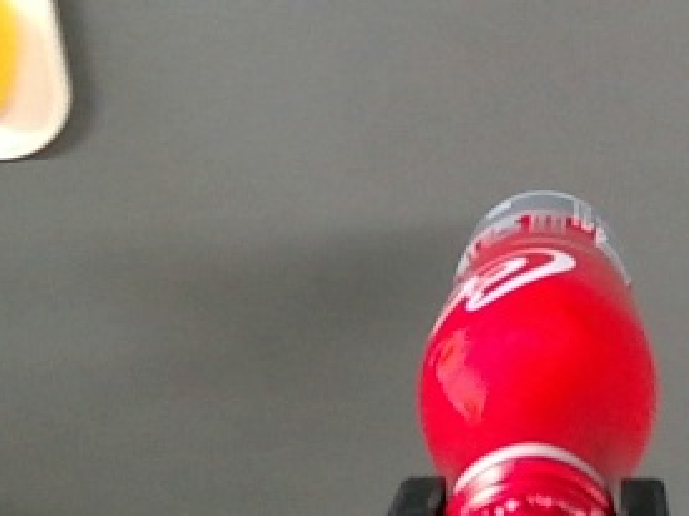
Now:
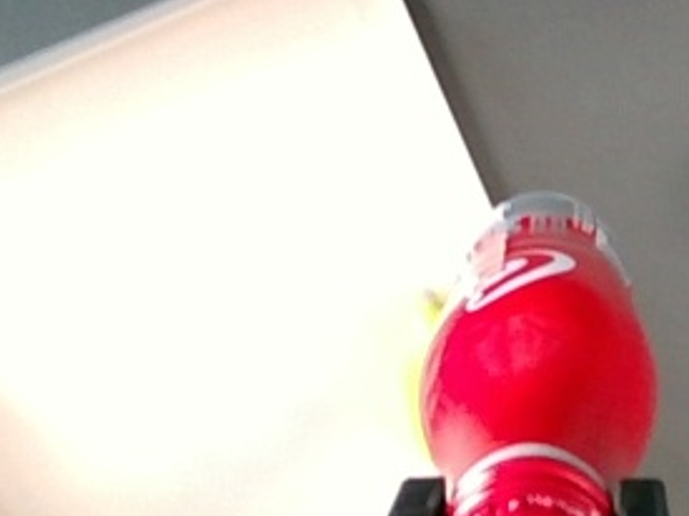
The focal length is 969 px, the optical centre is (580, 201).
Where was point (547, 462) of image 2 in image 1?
moved
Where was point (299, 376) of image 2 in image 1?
out of view
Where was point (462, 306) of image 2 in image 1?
moved
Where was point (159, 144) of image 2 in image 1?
out of view
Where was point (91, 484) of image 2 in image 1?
out of view
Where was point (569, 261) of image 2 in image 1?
moved
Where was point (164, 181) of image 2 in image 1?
out of view
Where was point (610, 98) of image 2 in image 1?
out of view
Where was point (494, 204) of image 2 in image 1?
out of view
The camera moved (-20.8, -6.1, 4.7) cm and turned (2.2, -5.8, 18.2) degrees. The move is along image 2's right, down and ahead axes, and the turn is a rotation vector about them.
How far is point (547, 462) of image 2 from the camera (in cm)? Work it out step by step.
Match in image 1: it moved, so can't triangulate
Depth ~ 14.3 cm
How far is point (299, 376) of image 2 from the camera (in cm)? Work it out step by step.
Match in image 1: out of view, so can't triangulate
Depth ~ 44.5 cm
